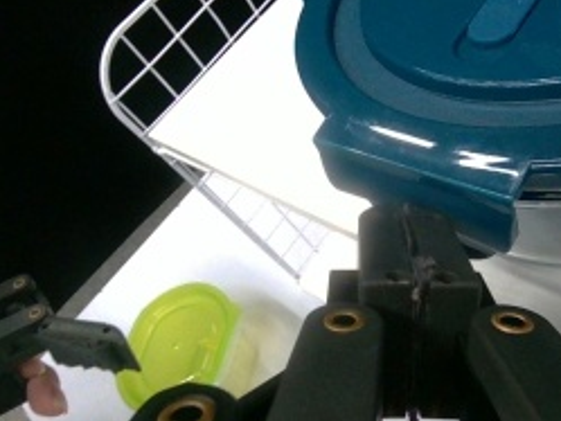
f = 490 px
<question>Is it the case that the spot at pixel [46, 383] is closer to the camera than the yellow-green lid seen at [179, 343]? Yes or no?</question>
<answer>yes</answer>
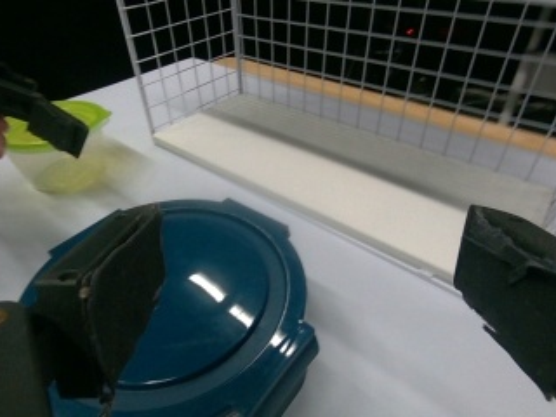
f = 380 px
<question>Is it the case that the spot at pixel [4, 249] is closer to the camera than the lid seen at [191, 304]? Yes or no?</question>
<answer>no</answer>
